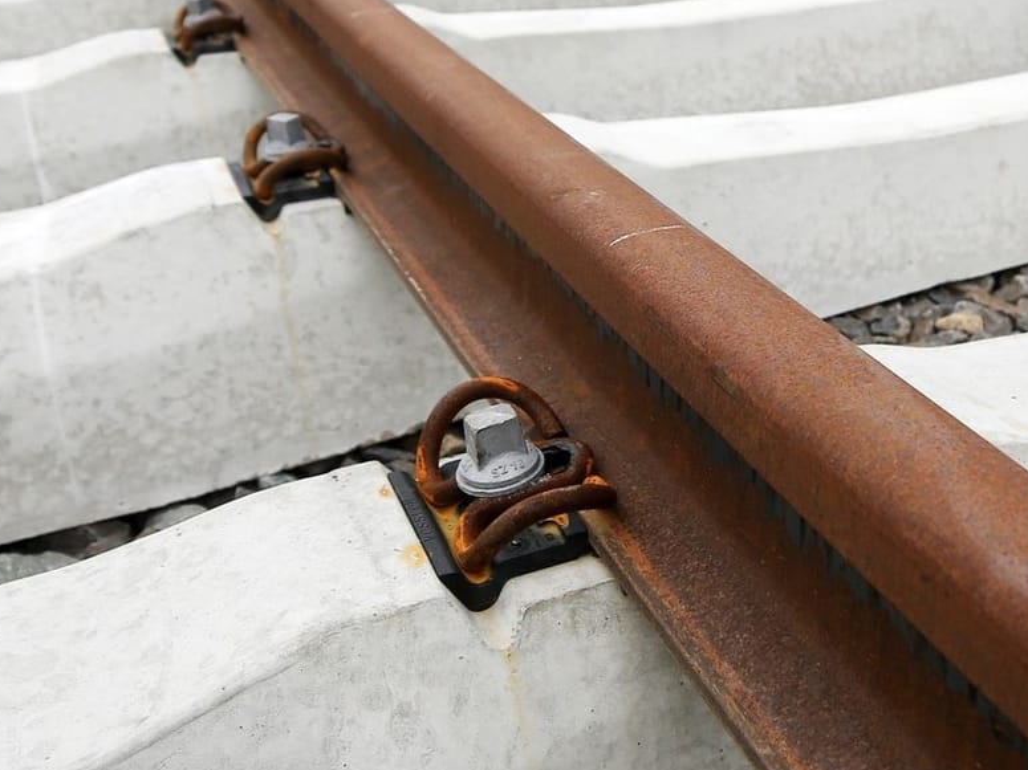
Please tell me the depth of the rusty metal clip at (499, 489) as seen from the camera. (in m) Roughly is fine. It's roughly 0.88 m from the lens.
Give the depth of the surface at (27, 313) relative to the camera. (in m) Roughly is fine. 0.96 m.
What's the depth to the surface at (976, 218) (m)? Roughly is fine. Looks like 1.04 m.
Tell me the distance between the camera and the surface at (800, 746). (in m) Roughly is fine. Looks like 0.85 m.
